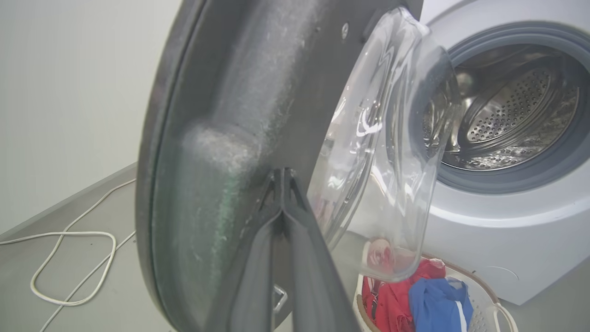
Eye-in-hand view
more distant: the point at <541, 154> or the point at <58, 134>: the point at <58, 134>
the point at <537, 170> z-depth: 44.6 cm
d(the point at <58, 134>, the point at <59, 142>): 2.5 cm
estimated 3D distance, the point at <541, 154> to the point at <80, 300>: 113.1 cm
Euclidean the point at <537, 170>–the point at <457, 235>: 22.4 cm
